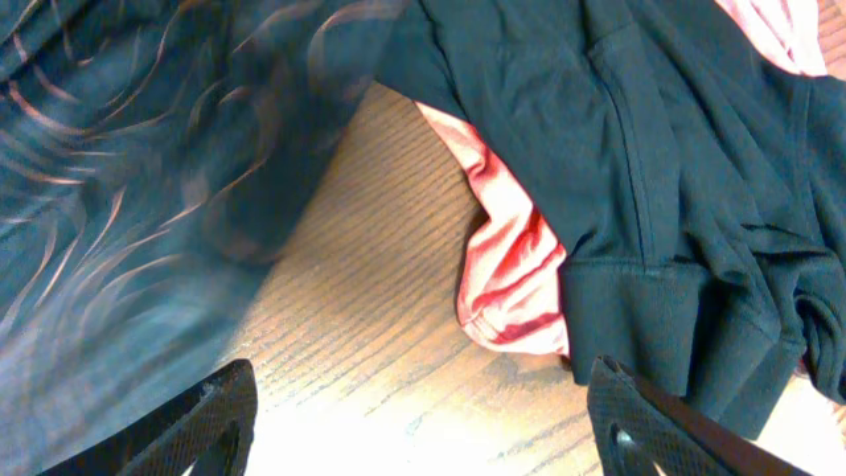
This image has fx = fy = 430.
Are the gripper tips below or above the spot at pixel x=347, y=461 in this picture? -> above
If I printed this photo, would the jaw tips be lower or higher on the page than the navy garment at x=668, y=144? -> lower
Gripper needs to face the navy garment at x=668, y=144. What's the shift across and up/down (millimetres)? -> right 131 millimeters, up 22 millimeters
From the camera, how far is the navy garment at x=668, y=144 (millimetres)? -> 225 millimeters
